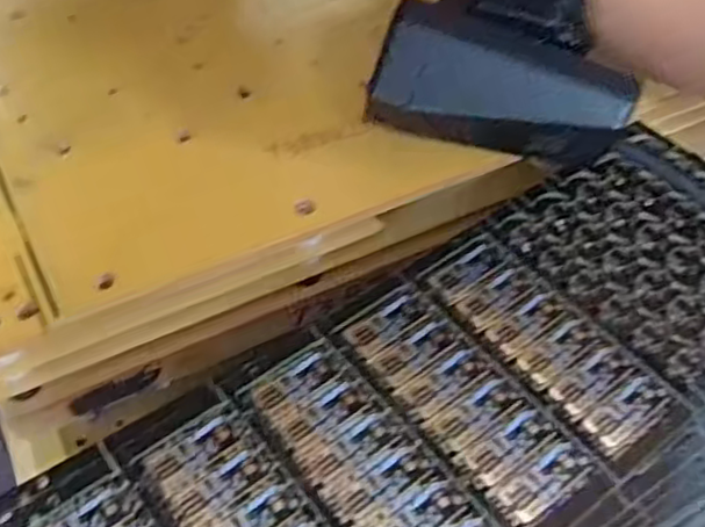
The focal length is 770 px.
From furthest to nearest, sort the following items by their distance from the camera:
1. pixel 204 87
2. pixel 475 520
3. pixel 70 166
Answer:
pixel 204 87, pixel 70 166, pixel 475 520

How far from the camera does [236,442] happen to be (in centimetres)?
18.0

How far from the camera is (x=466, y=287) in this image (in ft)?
0.701

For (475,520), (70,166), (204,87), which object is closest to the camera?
(475,520)

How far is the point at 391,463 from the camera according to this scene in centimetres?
17.9

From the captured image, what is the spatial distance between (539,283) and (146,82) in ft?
0.470

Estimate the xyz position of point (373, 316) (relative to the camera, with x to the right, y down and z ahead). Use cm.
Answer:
(0.5, 1.4, 20.5)

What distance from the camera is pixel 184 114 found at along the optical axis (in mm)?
247

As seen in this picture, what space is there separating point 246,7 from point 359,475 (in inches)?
7.16

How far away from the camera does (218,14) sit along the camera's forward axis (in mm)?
279

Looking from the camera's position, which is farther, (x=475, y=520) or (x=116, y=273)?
(x=116, y=273)

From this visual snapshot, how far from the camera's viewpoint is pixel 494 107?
0.213 metres

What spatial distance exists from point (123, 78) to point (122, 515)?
0.150 meters

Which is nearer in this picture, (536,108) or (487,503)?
(487,503)

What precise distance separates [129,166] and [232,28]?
7.4 cm

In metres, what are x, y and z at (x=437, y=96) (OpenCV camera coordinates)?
(0.023, -0.046, 0.214)

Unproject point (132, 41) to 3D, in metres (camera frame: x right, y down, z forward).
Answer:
(-0.078, -0.078, 0.268)

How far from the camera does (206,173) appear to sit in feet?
0.761

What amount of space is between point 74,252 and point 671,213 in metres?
0.175

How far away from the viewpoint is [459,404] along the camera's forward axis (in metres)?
0.190

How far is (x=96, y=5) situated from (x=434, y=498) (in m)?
0.214

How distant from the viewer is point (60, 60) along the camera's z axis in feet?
0.849

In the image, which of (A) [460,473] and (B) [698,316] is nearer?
(A) [460,473]
